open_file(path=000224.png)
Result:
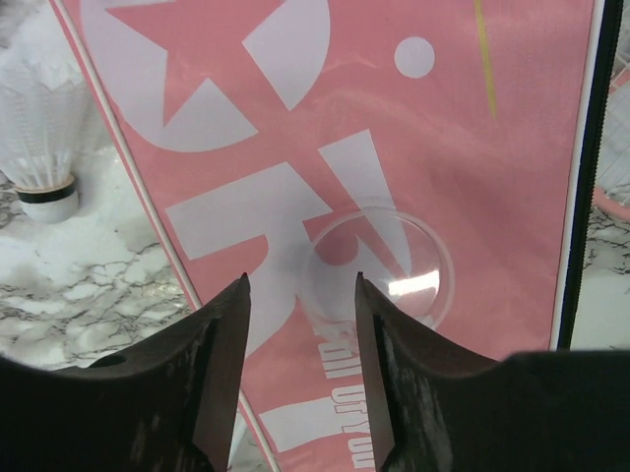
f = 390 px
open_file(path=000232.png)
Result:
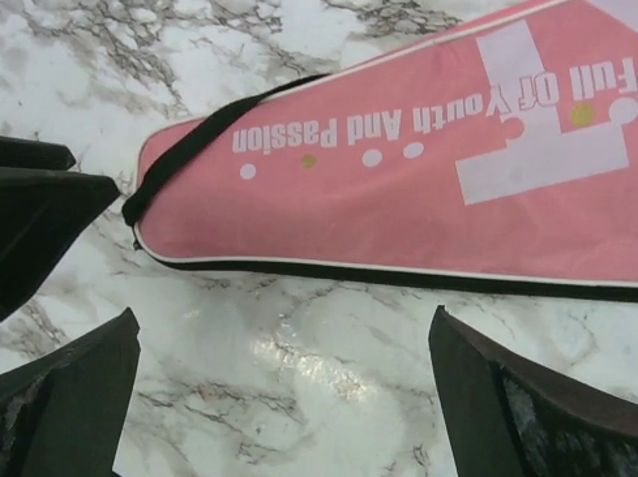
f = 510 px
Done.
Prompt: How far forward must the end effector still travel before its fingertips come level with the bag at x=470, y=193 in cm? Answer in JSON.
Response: {"estimate_cm": 12.6}

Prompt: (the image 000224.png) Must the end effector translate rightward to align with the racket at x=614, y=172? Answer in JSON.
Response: {"estimate": true}

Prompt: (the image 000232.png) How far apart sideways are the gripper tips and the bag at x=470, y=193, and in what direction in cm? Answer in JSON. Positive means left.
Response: {"left_cm": -9.8}

